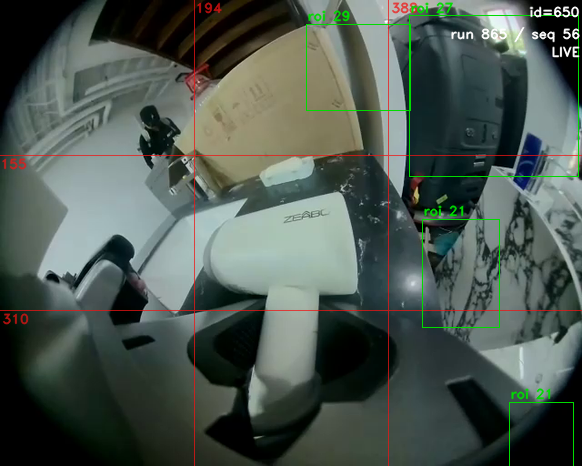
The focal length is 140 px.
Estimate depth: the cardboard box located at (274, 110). 0.245 m from the camera.
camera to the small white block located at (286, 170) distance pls 0.277 m, roughly.
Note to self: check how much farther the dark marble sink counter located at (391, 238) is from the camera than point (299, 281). Depth difference is 0.027 m.
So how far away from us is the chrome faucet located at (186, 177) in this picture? That's 0.338 m.
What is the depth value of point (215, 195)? 0.446 m or so.
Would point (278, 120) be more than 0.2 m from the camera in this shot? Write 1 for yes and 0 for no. 1
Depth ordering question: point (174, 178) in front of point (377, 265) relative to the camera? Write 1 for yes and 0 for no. 0
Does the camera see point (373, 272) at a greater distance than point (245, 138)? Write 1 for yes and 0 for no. 0
